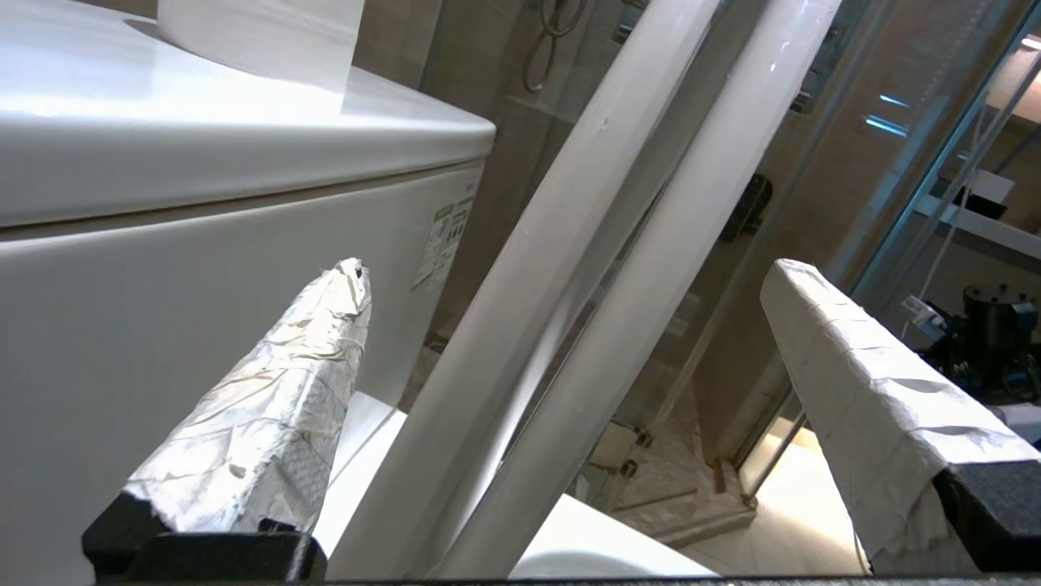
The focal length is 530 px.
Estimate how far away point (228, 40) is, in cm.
24.0
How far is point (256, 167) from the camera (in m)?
0.177
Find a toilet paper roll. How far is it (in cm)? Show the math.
Location: (283, 39)
Edges: (181, 47), (354, 47)
Size in the image = 354 - 181 = 173 px
Real size ≈ 8.0 cm
Distance from the camera = focal length · real size / size in the image = 530 · 8.0 / 173 = 24.5 cm
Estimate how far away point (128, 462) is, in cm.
16.9
